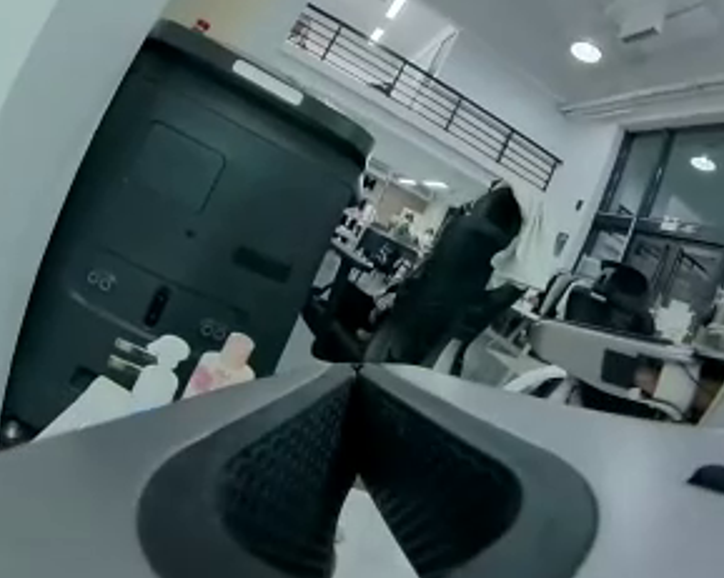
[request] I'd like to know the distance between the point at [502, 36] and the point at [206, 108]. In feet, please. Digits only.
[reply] 22.5
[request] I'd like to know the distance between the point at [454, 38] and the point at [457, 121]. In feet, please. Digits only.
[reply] 4.8
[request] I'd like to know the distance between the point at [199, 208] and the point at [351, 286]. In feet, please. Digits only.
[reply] 3.0
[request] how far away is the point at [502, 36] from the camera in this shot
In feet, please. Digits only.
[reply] 17.6
